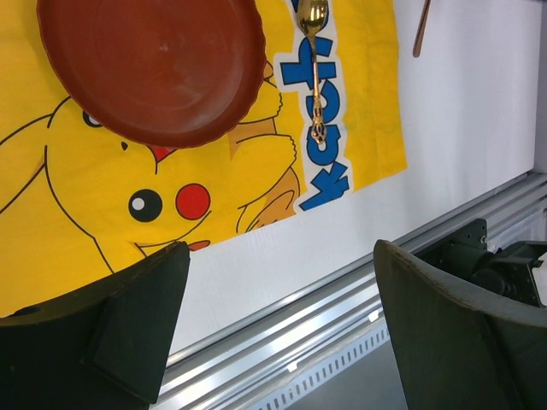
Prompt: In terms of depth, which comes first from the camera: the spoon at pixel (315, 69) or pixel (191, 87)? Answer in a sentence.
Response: Pixel (191, 87) is closer to the camera.

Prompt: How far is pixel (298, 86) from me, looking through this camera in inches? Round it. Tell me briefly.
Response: About 14 inches from the camera.

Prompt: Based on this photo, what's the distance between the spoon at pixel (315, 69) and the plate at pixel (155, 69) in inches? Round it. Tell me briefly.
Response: ~7 inches

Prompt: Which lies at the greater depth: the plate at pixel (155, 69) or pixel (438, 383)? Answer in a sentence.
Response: My answer is the plate at pixel (155, 69).

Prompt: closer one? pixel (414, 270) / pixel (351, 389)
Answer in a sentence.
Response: Pretty sure it's pixel (414, 270).

